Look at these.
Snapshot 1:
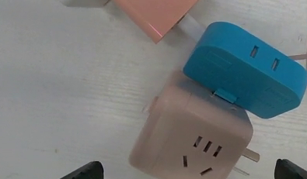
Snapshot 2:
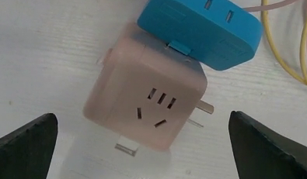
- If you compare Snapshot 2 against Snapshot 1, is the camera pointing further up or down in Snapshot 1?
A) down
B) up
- B
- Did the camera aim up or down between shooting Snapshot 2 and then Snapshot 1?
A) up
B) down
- A
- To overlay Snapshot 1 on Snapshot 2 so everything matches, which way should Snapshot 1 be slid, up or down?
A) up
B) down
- A
